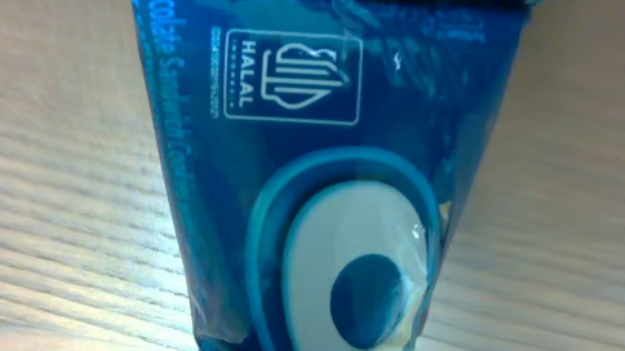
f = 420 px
depth check: the surface at x=269, y=214 beyond the surface at x=71, y=156?
Answer: nope
Find the depth of the surface at x=623, y=123. [cm] No need to be exact. Don't use digits.
Answer: ten centimetres
Find the distance between the surface at x=153, y=250 and the camera. [cm] No need to be exact. Don't use digits.
Answer: twelve centimetres
